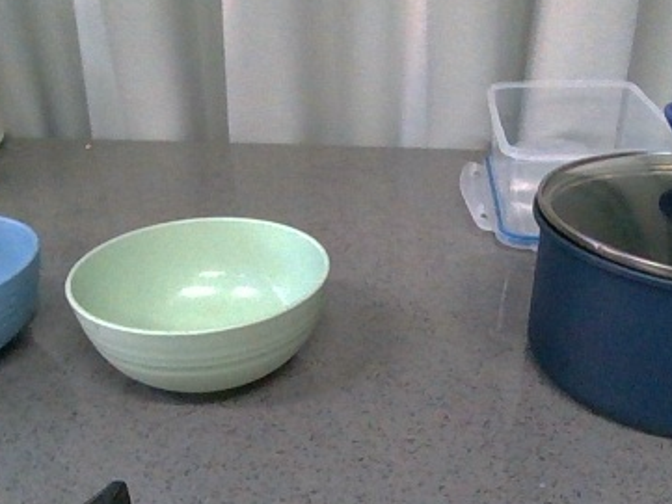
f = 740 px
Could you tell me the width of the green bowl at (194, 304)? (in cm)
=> 12.5 cm
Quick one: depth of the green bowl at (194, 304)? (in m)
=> 0.444 m
